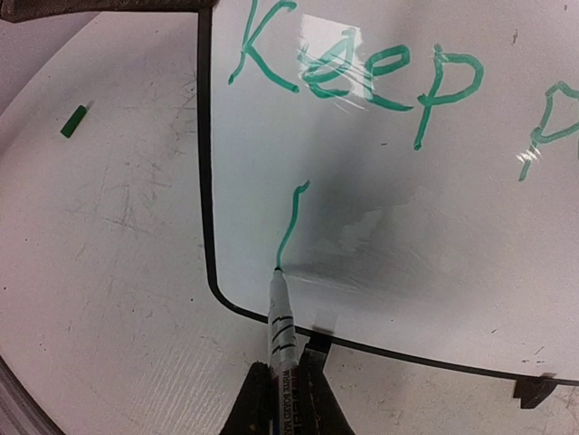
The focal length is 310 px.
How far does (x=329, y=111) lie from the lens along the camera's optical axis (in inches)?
4.01

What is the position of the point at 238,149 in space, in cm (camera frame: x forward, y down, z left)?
(12.1, -2.7, 1.7)

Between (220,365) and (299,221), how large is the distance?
120 millimetres

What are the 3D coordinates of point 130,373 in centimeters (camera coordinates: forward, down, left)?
(18.5, 11.2, 10.8)

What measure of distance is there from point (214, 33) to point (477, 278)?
0.14 meters

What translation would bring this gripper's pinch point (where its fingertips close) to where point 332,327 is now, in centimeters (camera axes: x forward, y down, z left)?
(6.6, 0.9, -2.5)

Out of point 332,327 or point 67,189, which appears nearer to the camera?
point 332,327

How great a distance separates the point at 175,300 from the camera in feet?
0.68

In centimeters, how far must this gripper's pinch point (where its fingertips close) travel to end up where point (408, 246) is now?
6.8

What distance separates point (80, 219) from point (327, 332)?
0.23 m

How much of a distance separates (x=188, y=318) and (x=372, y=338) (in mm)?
121

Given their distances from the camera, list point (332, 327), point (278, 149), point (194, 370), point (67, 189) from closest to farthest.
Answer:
point (278, 149) → point (332, 327) → point (194, 370) → point (67, 189)

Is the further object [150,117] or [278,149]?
[150,117]

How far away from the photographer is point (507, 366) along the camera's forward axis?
13.6cm

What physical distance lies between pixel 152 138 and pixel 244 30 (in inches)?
8.07

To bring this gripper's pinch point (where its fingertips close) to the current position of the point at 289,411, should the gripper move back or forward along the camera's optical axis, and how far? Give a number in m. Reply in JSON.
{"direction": "back", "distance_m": 0.029}

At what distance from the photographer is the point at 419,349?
0.15 meters

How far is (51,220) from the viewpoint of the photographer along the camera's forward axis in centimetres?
24.4

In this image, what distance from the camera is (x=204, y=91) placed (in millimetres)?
111

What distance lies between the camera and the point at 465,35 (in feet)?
0.24

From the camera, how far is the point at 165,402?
17.6 centimetres

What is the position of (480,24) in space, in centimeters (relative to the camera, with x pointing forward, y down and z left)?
(7.0, -5.9, -6.1)

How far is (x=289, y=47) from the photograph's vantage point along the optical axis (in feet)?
0.31

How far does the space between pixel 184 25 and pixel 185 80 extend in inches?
4.95

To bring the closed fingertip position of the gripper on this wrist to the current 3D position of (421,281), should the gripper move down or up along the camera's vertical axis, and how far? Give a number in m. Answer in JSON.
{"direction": "up", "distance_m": 0.023}

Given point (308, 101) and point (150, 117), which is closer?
point (308, 101)

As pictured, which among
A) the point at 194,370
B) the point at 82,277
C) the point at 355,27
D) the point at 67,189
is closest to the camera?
the point at 355,27
